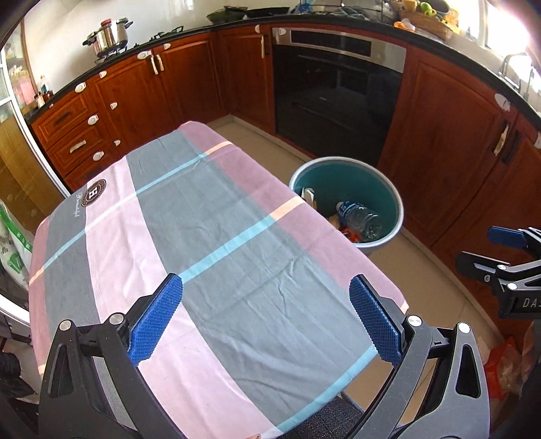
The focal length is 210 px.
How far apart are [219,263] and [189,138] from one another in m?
0.331

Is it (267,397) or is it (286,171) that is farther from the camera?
(286,171)

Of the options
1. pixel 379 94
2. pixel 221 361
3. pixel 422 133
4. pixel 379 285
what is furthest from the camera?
pixel 379 94

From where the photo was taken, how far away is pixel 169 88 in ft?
3.194

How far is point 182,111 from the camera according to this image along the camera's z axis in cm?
114.1

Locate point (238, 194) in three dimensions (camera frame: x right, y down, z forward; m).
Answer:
(-0.039, -0.039, 0.314)

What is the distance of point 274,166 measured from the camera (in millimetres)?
1095

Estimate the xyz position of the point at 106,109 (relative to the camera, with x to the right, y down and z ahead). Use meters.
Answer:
(-0.891, -0.618, 0.788)

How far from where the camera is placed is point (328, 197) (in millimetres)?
519

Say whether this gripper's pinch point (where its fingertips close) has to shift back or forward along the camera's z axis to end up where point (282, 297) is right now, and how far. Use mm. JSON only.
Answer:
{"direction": "forward", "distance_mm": 86}

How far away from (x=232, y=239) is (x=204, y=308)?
95mm

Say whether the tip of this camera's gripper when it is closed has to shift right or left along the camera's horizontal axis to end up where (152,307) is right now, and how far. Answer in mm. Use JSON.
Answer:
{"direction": "left", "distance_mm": 49}

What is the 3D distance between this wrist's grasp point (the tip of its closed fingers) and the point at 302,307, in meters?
0.106

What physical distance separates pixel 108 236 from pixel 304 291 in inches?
12.58

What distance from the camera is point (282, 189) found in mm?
312

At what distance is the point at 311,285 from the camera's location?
22.1cm

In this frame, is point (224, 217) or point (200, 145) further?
point (200, 145)

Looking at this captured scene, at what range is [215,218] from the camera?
28.8 cm

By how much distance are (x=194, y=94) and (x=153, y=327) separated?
1.395 meters

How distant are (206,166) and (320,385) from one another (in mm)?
372

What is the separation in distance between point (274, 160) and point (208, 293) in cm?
100.0

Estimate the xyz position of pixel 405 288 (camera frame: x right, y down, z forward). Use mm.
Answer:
(554, 271, 647)

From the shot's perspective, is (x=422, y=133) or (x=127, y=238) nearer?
(x=127, y=238)

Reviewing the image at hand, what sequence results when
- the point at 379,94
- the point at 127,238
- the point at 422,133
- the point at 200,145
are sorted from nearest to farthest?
the point at 127,238 → the point at 200,145 → the point at 422,133 → the point at 379,94

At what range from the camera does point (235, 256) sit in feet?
0.819

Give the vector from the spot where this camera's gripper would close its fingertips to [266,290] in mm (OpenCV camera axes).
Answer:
(2, 45, 92)

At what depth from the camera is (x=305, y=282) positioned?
0.224 meters
